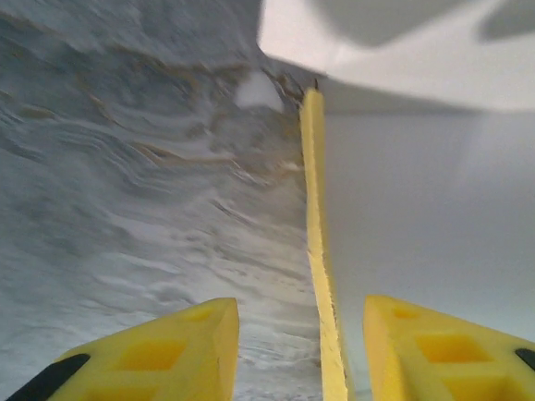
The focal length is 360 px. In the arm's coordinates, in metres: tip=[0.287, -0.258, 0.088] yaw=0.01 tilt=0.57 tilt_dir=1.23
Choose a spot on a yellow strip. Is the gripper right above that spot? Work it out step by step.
Yellow strip: at (337, 386)
Where the gripper would land: (264, 271)
Gap right in the picture ≈ 0.030 m
Gap up in the picture ≈ -0.047 m
Picture right, in the arm's axes = (cos(yaw), sin(yaw)) = (cos(0.01), sin(0.01)) = (1.000, 0.010)
Picture up, in the arm's axes = (-sin(yaw), cos(yaw)) = (-0.010, 1.000)
Move = gap right × picture right + gap up × picture up = 0.030 × (1.000, 0.010) + (-0.047) × (-0.010, 1.000) = (0.030, -0.047) m
Goal = tip + move = (0.287, -0.258) + (0.030, -0.047) = (0.317, -0.305) m
Distance to move = √(0.030² + (-0.047)²) = 0.056 m
Lined up (within 0.02 m)? 0.056 ≥ 0.02, so no
